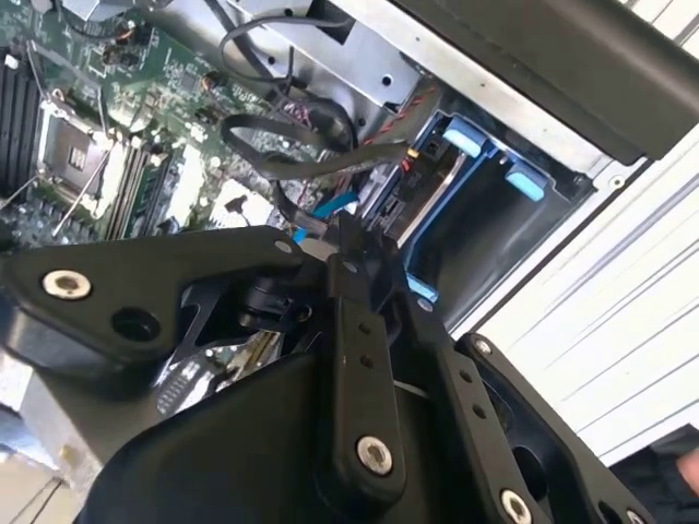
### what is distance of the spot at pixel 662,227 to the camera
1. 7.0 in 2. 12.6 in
2. 12.6 in

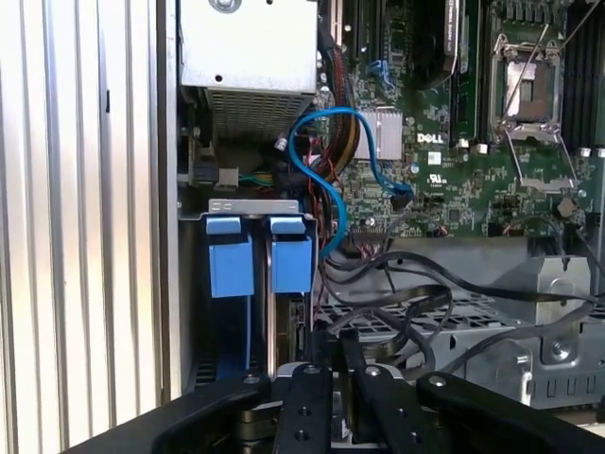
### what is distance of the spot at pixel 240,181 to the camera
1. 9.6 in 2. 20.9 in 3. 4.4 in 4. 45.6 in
1. 9.6 in

